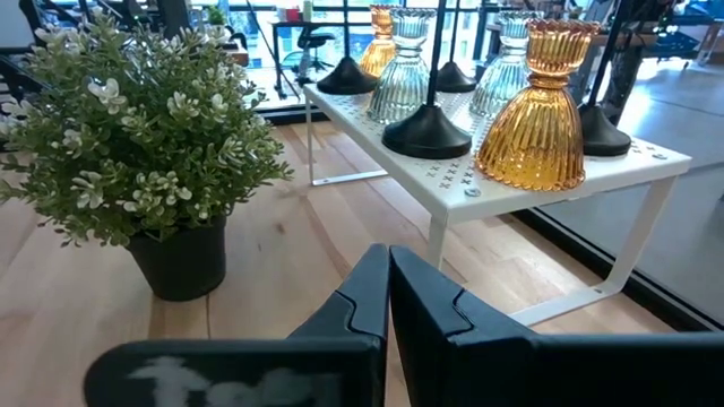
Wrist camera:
the spot at [503, 39] camera range: 33.5 centimetres
range to the spot at [128, 266]: 36.3 centimetres
the spot at [233, 123] farther than the spot at [629, 361] by: 20.1 centimetres
the spot at [481, 305]–the spot at [503, 39] distance: 33.3 centimetres
